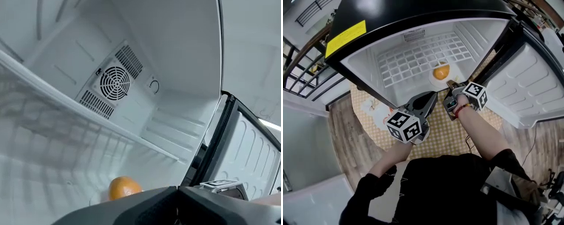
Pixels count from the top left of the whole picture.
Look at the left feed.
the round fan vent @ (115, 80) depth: 28.8 cm
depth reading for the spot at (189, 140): 28.7 cm
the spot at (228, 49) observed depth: 194.9 cm
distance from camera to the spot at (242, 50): 173.2 cm
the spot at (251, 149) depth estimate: 24.1 cm
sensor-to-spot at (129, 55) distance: 29.9 cm
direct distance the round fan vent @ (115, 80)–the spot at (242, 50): 301.4 cm
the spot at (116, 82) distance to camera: 29.0 cm
